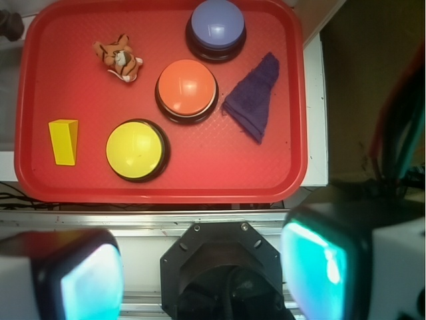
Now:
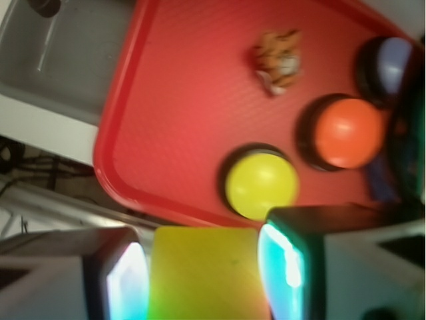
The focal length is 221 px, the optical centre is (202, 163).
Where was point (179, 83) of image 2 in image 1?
[63, 100]
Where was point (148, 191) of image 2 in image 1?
[64, 187]
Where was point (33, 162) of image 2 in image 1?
out of view
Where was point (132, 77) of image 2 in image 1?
[31, 108]
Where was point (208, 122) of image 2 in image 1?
[91, 119]
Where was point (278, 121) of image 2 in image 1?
[141, 99]
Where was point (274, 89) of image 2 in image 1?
[124, 77]
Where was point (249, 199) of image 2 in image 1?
[126, 160]
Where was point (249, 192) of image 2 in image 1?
[124, 155]
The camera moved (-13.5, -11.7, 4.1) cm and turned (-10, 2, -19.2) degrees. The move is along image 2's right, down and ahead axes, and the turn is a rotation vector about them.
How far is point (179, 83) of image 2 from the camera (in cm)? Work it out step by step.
Same point in image 1: (63, 100)
Lens distortion: too large to triangulate
Estimated depth ≈ 23.0 cm
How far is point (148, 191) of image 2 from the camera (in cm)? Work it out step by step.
Same point in image 1: (64, 187)
Lens distortion: too large to triangulate
Estimated depth ≈ 24.8 cm
